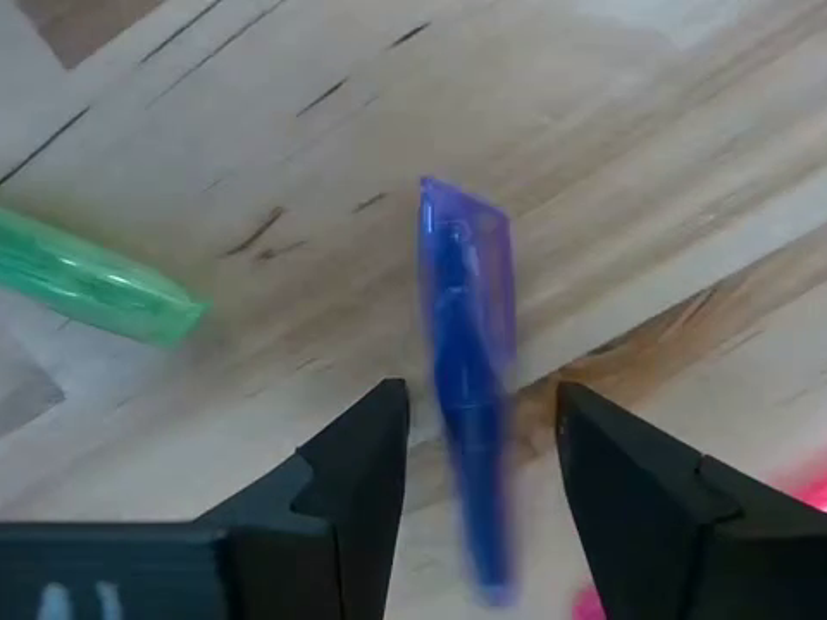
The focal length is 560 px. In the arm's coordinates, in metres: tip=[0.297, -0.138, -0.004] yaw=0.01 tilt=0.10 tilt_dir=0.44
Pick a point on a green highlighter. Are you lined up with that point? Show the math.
Green highlighter: pixel (38, 259)
Spot straight below the gripper: (489, 412)
Offset right in the image ≈ -0.075 m
Offset up in the image ≈ 0.034 m
Image right, in the arm's axes = (cos(yaw), sin(yaw)) = (cos(0.01), sin(0.01)) = (1.000, 0.010)
Image up, in the arm's axes = (-sin(yaw), cos(yaw)) = (-0.010, 1.000)
Move = offset right × image right + offset up × image up = -0.075 × (1.000, 0.010) + 0.034 × (-0.010, 1.000) = (-0.075, 0.033) m
Target = tip + move = (0.297, -0.138) + (-0.075, 0.033) = (0.222, -0.105) m
Length of the move = √((-0.075)² + 0.033²) = 0.082 m
Lined up (within 0.02 m)? 0.082 ≥ 0.02, so no
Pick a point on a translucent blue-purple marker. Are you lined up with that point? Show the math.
Translucent blue-purple marker: pixel (466, 345)
Spot straight below the gripper: (489, 412)
Offset right in the image ≈ -0.007 m
Offset up in the image ≈ 0.020 m
Image right, in the arm's axes = (cos(yaw), sin(yaw)) = (cos(0.01), sin(0.01)) = (1.000, 0.010)
Image up, in the arm's axes = (-sin(yaw), cos(yaw)) = (-0.010, 1.000)
Move = offset right × image right + offset up × image up = -0.007 × (1.000, 0.010) + 0.020 × (-0.010, 1.000) = (-0.007, 0.020) m
Target = tip + move = (0.297, -0.138) + (-0.007, 0.020) = (0.290, -0.118) m
Length of the move = √((-0.007)² + 0.020²) = 0.021 m
Lined up (within 0.02 m)? 0.021 ≥ 0.02, so no
